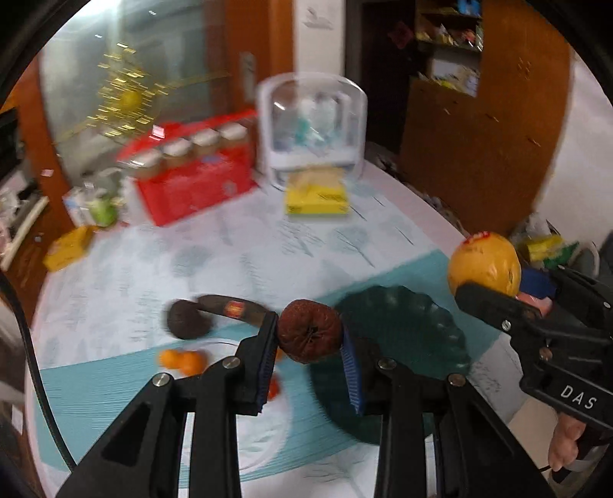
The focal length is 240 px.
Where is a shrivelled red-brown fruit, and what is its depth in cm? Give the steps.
Pixel: (309, 332)
Edge pixels: (278, 330), (342, 333)
Span in pixels = √((342 − 278)² + (333 − 330)²) = 64 px
True span ≈ 2.9 cm
Depth = focal length × true span / span in pixels = 240 × 2.9 / 64 = 10.9 cm
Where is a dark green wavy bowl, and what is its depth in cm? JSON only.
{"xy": [413, 331], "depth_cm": 31.3}
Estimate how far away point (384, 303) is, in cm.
33.6
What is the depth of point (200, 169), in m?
0.45
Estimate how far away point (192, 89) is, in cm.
47.7
